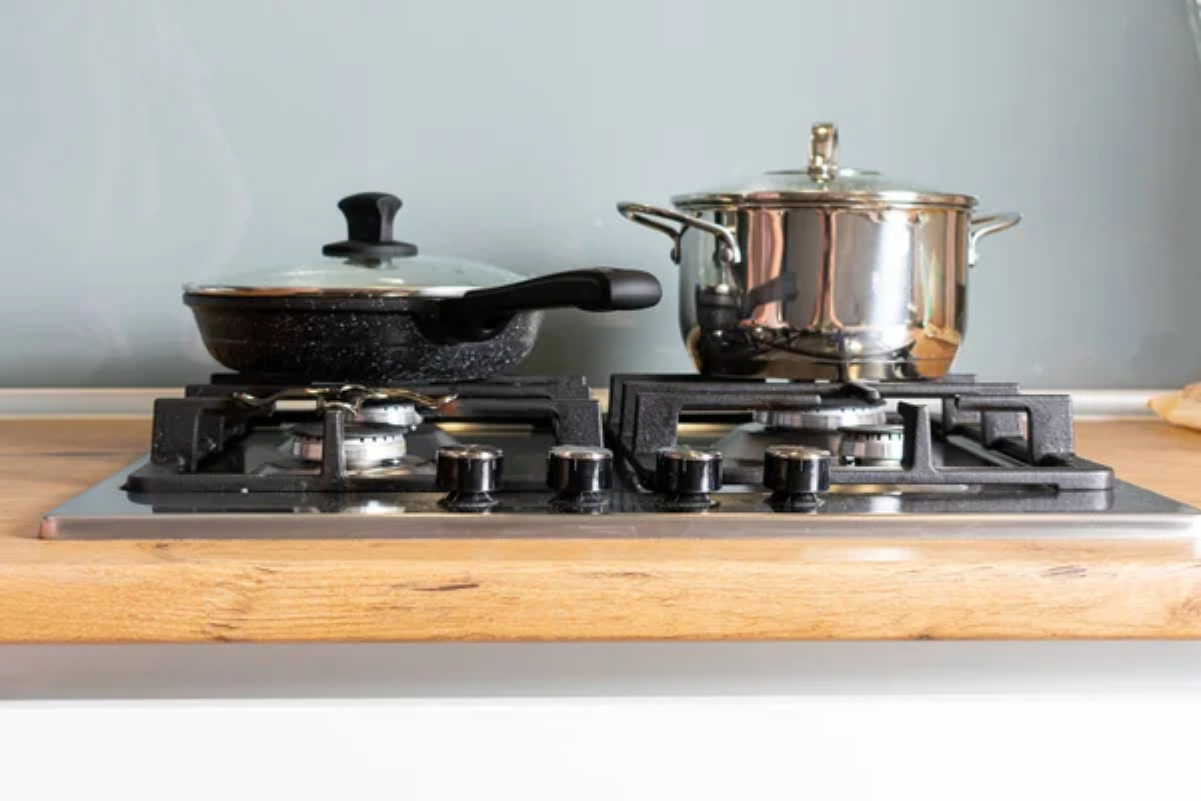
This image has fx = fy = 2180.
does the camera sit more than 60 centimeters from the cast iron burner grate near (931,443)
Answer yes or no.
Yes.
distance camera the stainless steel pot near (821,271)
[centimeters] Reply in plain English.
Relative to the camera, the stainless steel pot near (821,271) sits at a depth of 129.8 centimeters.
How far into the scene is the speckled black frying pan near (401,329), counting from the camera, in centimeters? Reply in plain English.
The camera sees the speckled black frying pan near (401,329) at a depth of 125.5 centimeters.
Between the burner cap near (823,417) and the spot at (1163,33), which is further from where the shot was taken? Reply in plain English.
Between the spot at (1163,33) and the burner cap near (823,417), the more distant from the lens is the spot at (1163,33).
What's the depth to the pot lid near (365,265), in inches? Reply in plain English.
The pot lid near (365,265) appears at a camera distance of 51.6 inches.
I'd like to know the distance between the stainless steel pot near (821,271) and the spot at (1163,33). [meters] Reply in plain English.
The straight-line distance between the stainless steel pot near (821,271) and the spot at (1163,33) is 0.457 meters.
